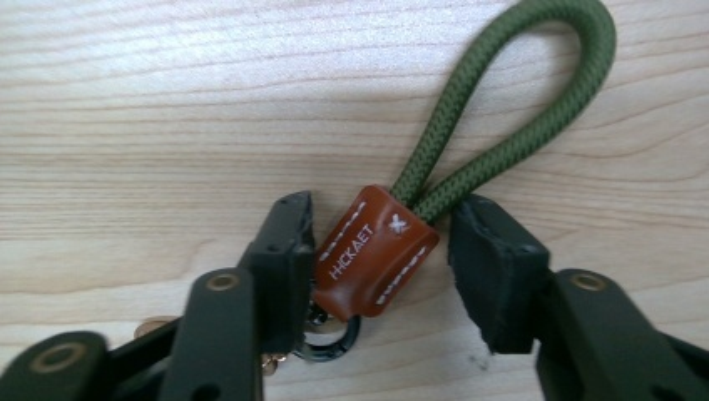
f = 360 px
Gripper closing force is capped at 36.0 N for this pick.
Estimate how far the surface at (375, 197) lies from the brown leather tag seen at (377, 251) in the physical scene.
About 0.016 m

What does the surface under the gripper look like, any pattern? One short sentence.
It has a wavy, streaky wood grain.

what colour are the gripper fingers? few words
Black or very dark grey

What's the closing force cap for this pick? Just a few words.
36.0 N

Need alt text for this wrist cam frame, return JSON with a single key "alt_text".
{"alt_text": "Robot gripper jaws on either side of a corded key loop on a wooden surface"}

